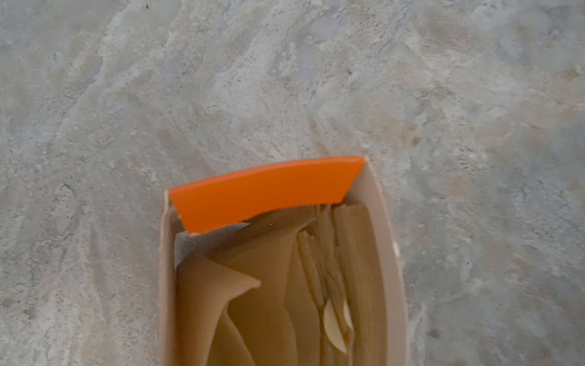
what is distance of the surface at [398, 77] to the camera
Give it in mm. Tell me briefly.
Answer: The surface at [398, 77] sits 251 mm from the camera.
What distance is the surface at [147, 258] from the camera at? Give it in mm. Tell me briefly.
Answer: The estimated depth of the surface at [147, 258] from the camera is 207 mm.
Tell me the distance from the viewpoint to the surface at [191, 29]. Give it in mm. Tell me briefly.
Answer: Measured from the camera, the surface at [191, 29] is 240 mm away.
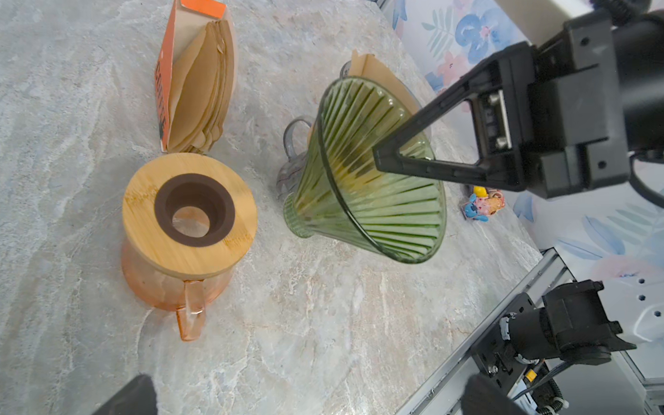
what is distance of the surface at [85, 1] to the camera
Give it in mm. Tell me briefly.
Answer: The surface at [85, 1] sits 395 mm from the camera.
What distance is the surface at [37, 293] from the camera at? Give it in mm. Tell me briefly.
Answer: The estimated depth of the surface at [37, 293] from the camera is 248 mm.
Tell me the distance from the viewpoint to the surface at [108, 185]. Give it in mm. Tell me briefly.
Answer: Measured from the camera, the surface at [108, 185] is 313 mm away.
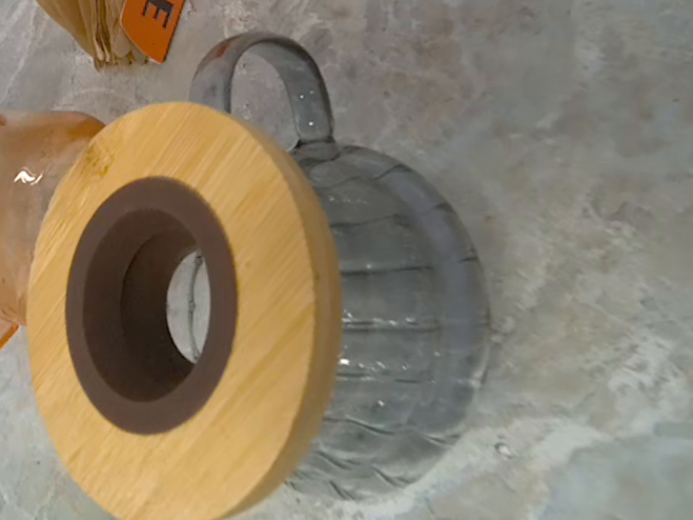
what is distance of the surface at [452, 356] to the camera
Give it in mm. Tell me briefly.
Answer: The surface at [452, 356] sits 225 mm from the camera.
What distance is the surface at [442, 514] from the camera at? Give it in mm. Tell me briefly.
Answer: The estimated depth of the surface at [442, 514] from the camera is 256 mm.
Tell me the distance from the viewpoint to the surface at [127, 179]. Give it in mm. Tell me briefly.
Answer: Measured from the camera, the surface at [127, 179] is 184 mm away.
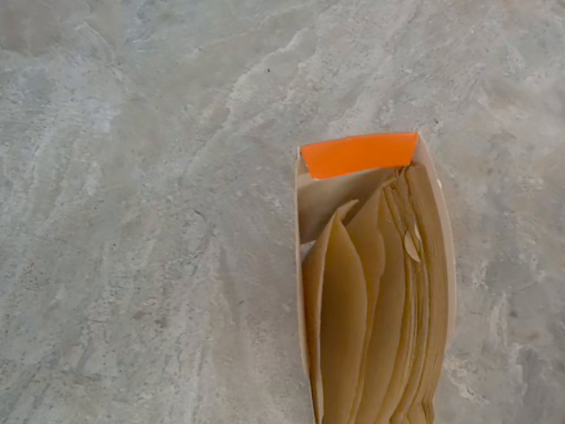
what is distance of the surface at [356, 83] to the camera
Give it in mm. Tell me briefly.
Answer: The surface at [356, 83] sits 378 mm from the camera.
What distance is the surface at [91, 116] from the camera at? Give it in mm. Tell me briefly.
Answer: The estimated depth of the surface at [91, 116] from the camera is 390 mm.
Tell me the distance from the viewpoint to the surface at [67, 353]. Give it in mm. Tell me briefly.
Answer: Measured from the camera, the surface at [67, 353] is 329 mm away.
